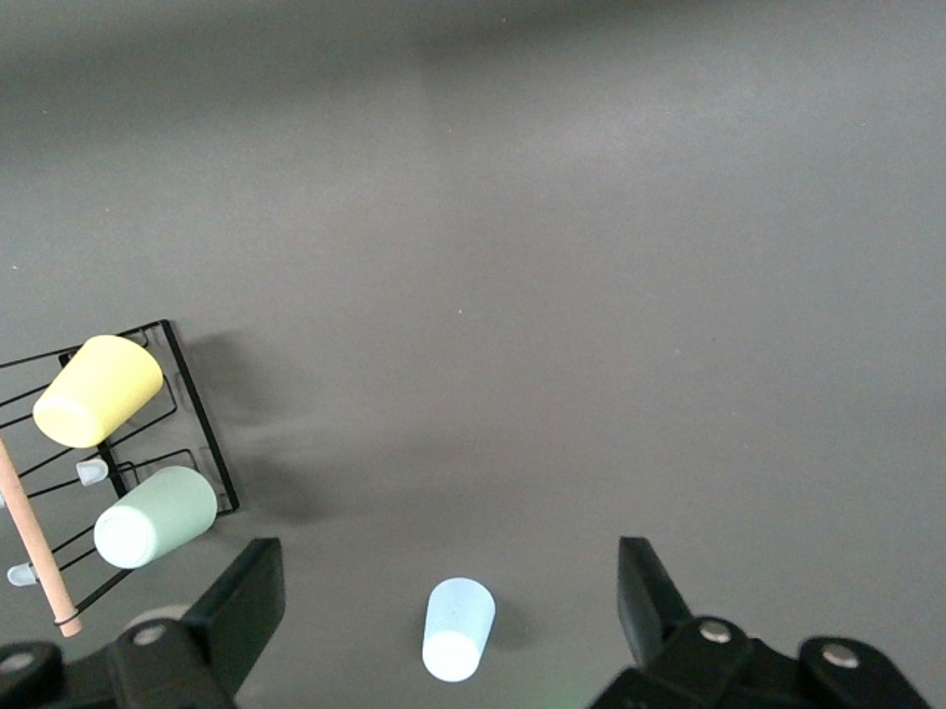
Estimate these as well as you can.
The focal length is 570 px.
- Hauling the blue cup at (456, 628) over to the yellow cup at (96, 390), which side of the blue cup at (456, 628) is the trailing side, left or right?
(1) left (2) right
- (2)
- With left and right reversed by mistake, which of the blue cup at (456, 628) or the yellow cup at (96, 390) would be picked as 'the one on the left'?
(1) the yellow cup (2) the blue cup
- (2)
